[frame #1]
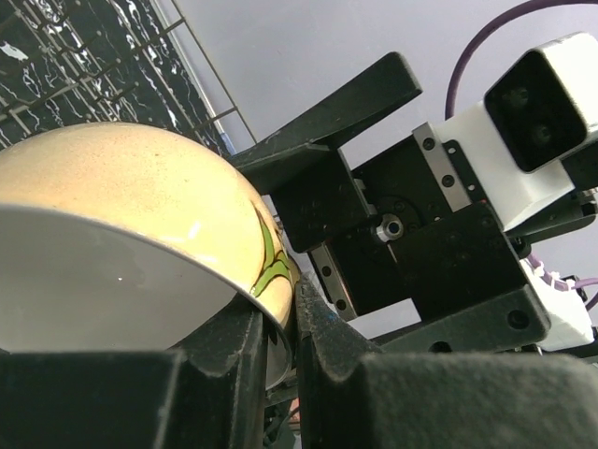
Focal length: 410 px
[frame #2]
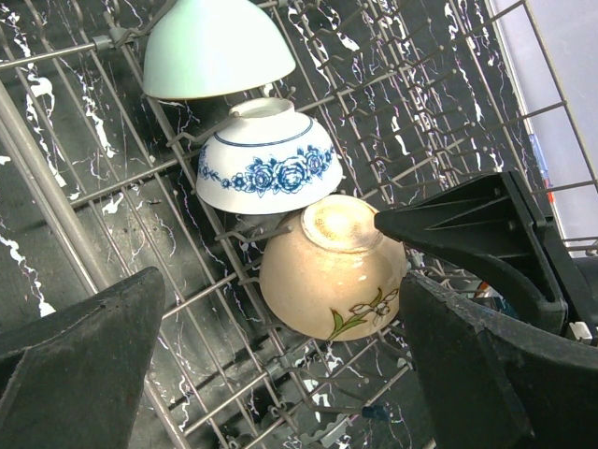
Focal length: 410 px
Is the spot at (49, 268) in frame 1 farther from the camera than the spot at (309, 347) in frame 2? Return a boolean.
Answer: false
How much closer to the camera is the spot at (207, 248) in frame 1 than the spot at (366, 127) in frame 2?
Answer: 40.4 centimeters
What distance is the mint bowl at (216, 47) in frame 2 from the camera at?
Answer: 26.5 centimeters
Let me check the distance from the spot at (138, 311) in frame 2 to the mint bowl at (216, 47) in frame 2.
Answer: 20.3 centimeters
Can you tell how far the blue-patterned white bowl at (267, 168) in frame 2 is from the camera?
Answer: 27.4 centimeters
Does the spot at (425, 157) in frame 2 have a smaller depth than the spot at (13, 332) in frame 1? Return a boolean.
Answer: false
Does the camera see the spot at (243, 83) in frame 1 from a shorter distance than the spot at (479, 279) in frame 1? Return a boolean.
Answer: false
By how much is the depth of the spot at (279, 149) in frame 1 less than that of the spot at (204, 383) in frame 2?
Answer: 17.8 centimeters
